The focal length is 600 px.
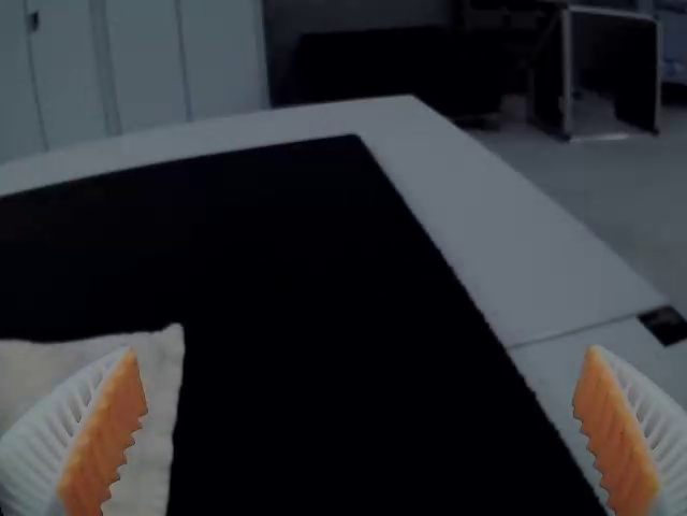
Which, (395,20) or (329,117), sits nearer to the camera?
(329,117)

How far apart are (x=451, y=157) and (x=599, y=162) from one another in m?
2.523

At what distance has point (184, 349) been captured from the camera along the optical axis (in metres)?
0.442

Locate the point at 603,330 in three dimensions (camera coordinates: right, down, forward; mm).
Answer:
(213, 52, 458)

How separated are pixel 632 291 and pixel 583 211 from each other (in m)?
2.119

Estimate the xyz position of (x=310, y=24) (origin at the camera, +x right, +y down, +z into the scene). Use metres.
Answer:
(-0.287, -1.728, 3.873)

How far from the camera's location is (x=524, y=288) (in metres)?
0.527

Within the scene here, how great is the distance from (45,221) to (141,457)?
474 mm

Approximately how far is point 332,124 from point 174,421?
0.732 meters

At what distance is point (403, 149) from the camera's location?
87.2cm

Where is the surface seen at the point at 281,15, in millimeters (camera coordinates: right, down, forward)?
(-488, -1775, 3798)

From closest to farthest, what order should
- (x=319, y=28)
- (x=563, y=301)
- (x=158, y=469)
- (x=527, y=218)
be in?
1. (x=158, y=469)
2. (x=563, y=301)
3. (x=527, y=218)
4. (x=319, y=28)

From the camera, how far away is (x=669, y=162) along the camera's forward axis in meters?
3.040

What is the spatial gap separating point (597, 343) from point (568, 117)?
311.8 cm

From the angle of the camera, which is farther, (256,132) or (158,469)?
(256,132)

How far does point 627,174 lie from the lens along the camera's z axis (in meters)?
2.848

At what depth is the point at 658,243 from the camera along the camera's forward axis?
2.185 meters

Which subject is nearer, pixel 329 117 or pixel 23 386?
pixel 23 386

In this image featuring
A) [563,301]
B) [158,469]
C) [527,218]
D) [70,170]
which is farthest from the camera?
[70,170]

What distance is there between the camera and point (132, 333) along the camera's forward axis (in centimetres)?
46.4

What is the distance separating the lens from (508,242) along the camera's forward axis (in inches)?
23.93

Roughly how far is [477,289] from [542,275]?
71 mm

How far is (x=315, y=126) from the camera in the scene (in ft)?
3.270
